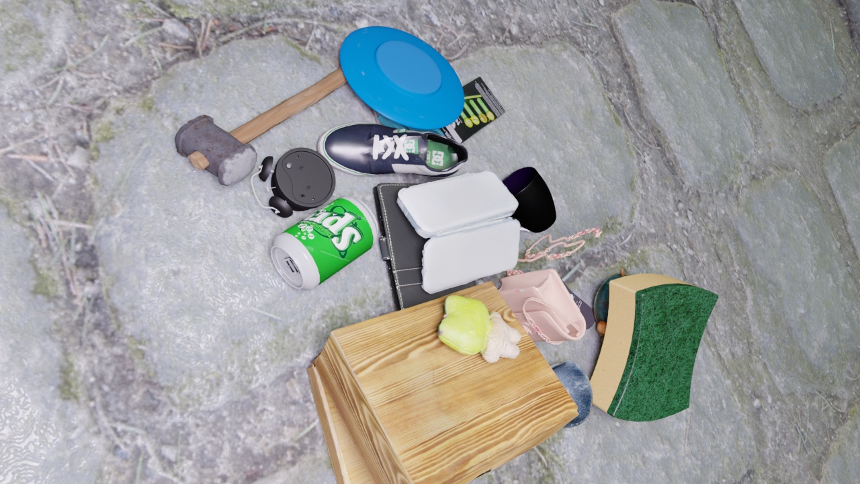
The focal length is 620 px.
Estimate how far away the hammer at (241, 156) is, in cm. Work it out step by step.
Opposite edges: (175, 140), (346, 82)
Physical size across the view ≈ 26.1 cm
Size in pixels = √((346 − 175)² + (140 − 82)²) = 181 px
Depth = focal length × physical size ÷ size in pixels = 620 × 26.1 ÷ 181 = 89.4 cm
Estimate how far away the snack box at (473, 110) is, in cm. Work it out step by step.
Opposite edges: (441, 129), (493, 93)
Physical size across the view ≈ 11.1 cm
Size in pixels = √((493 − 441)² + (129 − 93)²) = 63 px
Depth = focal length × physical size ÷ size in pixels = 620 × 11.1 ÷ 63 = 109.2 cm
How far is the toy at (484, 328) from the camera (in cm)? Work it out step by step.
Opposite edges: (438, 325), (519, 351)
Physical size across the view ≈ 11.2 cm
Size in pixels = √((519 − 438)² + (351 − 325)²) = 85 px
Depth = focal length × physical size ÷ size in pixels = 620 × 11.2 ÷ 85 = 81.7 cm
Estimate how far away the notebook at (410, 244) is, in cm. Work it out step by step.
Opposite edges: (400, 183), (435, 299)
Physical size across the view ≈ 19.4 cm
Size in pixels = √((435 − 400)² + (299 − 183)²) = 121 px
Depth = focal length × physical size ÷ size in pixels = 620 × 19.4 ÷ 121 = 99.4 cm
